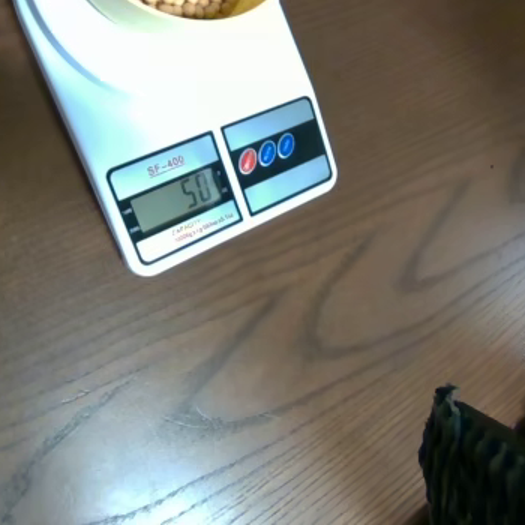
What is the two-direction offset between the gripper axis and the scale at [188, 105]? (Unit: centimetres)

Left 0.7 centimeters, then up 2.8 centimeters.

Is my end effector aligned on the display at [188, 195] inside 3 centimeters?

Yes.

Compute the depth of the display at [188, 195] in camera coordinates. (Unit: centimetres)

27.5 centimeters.

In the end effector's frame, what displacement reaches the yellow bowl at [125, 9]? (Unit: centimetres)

Left 3.3 centimeters, then up 7.5 centimeters, then forward 16.4 centimeters.

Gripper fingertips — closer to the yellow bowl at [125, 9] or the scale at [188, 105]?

The yellow bowl.

